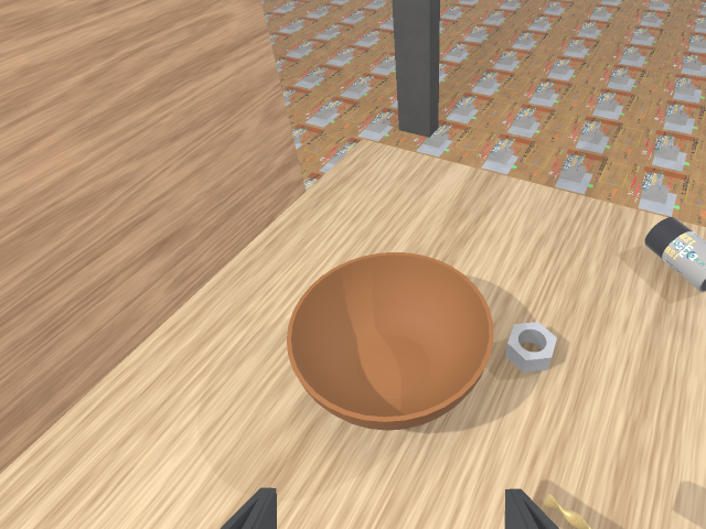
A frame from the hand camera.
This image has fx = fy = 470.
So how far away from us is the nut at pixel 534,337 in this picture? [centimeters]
~34.7 centimeters
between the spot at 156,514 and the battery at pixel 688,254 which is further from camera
the battery at pixel 688,254
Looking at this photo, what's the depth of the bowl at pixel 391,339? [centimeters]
~36.7 centimeters
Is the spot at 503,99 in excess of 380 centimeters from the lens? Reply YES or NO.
NO
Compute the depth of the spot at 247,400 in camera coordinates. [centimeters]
~35.1 centimeters
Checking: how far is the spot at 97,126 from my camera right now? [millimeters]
~447 millimeters
